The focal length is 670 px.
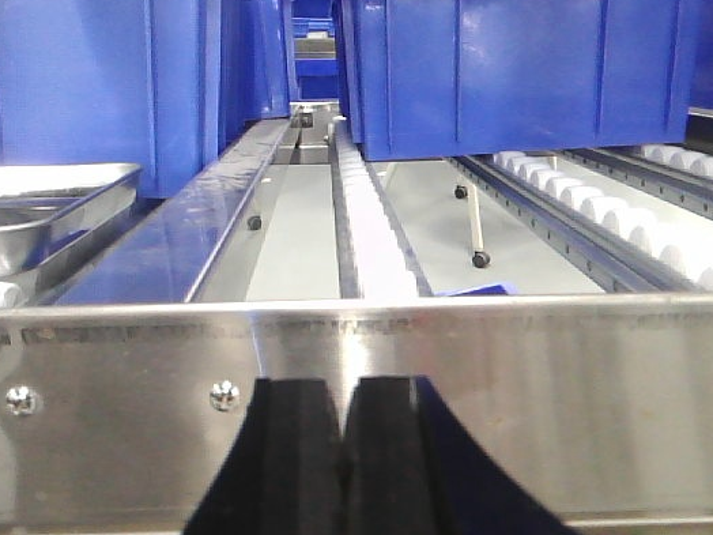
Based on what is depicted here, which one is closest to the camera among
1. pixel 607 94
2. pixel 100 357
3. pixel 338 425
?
pixel 338 425

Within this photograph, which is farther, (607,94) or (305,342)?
(607,94)

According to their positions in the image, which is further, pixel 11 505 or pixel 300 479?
pixel 11 505

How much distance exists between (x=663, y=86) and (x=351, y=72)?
30.8cm

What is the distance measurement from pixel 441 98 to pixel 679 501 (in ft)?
1.660

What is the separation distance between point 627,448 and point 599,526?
2.6 cm

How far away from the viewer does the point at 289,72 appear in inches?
34.79

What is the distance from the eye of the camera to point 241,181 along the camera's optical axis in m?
0.425

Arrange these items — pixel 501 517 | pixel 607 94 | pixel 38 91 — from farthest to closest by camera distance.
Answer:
1. pixel 607 94
2. pixel 38 91
3. pixel 501 517

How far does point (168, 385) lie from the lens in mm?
196

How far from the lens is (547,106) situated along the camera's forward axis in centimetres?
67.0

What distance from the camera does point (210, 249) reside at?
291 mm

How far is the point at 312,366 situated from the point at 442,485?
4.52 inches

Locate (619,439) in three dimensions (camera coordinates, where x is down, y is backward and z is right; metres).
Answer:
(0.050, -0.204, 0.077)

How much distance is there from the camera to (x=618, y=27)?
2.096 ft

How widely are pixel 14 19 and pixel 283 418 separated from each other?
42.1 cm

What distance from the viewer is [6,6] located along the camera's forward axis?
0.416 meters

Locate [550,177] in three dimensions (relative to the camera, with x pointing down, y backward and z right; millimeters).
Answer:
(-78, -590, 168)

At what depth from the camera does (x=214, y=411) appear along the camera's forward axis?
19.7 centimetres

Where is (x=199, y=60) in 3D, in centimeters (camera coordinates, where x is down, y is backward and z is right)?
(-14.4, -46.1, -10.9)

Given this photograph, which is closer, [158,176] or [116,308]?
[116,308]

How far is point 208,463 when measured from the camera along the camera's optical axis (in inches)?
7.78

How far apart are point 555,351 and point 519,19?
0.508 m
